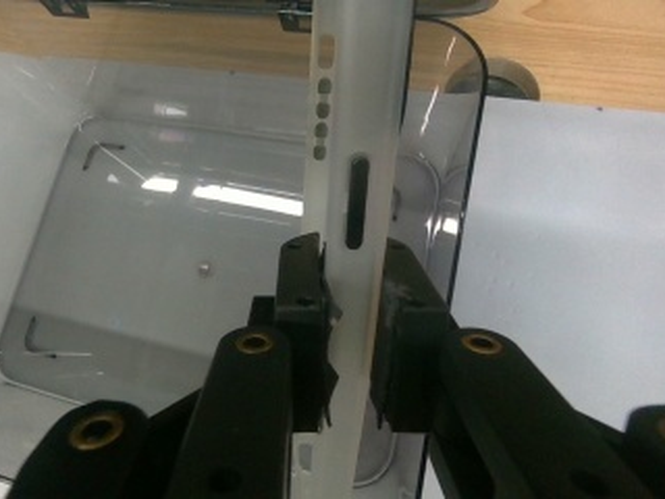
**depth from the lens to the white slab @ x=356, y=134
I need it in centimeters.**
7.0 cm

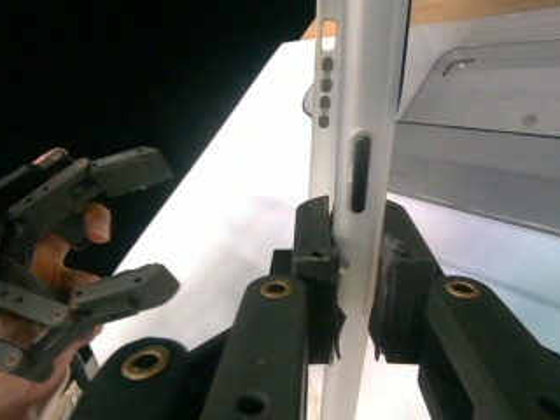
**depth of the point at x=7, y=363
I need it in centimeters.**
17.5 cm

